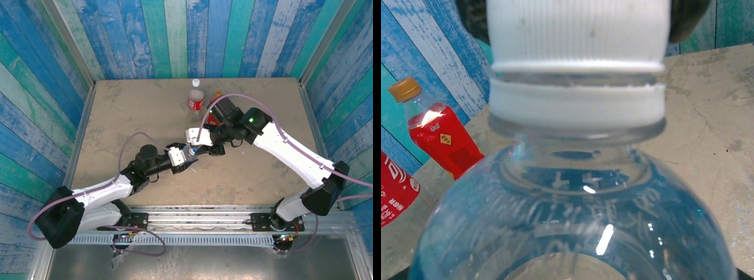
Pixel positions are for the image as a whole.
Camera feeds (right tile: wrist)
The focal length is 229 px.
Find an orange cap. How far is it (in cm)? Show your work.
Location: (403, 89)
Opposite edges: (394, 97), (417, 83)
Apparent size = √((417 − 394)² + (97 − 83)²) = 27 px
Real size ≈ 2.9 cm
Depth = focal length × real size ÷ apparent size = 229 × 2.9 ÷ 27 = 24.6 cm
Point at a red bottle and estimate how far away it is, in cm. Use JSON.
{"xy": [439, 137], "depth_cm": 27.5}
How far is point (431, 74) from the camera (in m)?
0.610
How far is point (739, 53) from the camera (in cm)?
47.5
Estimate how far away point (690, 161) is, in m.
0.309
